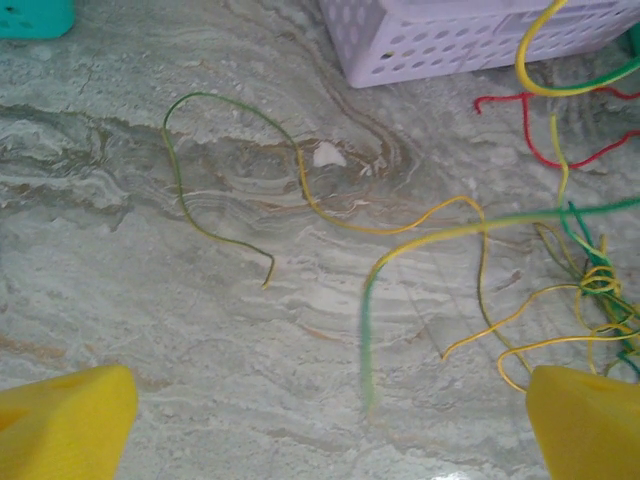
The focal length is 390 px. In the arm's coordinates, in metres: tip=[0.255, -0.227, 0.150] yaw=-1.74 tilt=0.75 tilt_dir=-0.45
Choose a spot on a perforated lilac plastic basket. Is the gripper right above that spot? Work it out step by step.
Perforated lilac plastic basket: at (387, 40)
Going straight down, the gripper lands at: (270, 366)
Gap right in the image ≈ 0.052 m
Gap up in the image ≈ 0.174 m
Image right, in the arm's axes = (cos(yaw), sin(yaw)) = (cos(-1.74), sin(-1.74)) = (-0.168, -0.986)
Image up, in the arm's axes = (-sin(yaw), cos(yaw)) = (0.986, -0.168)
Move = gap right × image right + gap up × image up = 0.052 × (-0.168, -0.986) + 0.174 × (0.986, -0.168) = (0.163, -0.081) m
Goal = tip + move = (0.255, -0.227) + (0.163, -0.081) = (0.418, -0.308) m
Length of the move = √(0.163² + (-0.081)²) = 0.182 m
Lined up (within 0.02 m)? 0.182 ≥ 0.02, so no
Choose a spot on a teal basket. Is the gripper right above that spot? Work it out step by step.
Teal basket: at (25, 19)
Going straight down, the gripper lands at: (270, 366)
Gap right in the image ≈ -0.138 m
Gap up in the image ≈ 0.176 m
Image right, in the arm's axes = (cos(yaw), sin(yaw)) = (cos(-1.74), sin(-1.74)) = (-0.168, -0.986)
Image up, in the arm's axes = (-sin(yaw), cos(yaw)) = (0.986, -0.168)
Move = gap right × image right + gap up × image up = -0.138 × (-0.168, -0.986) + 0.176 × (0.986, -0.168) = (0.197, 0.107) m
Goal = tip + move = (0.255, -0.227) + (0.197, 0.107) = (0.452, -0.120) m
Length of the move = √(0.197² + 0.107²) = 0.224 m
Lined up (within 0.02 m)? 0.224 ≥ 0.02, so no
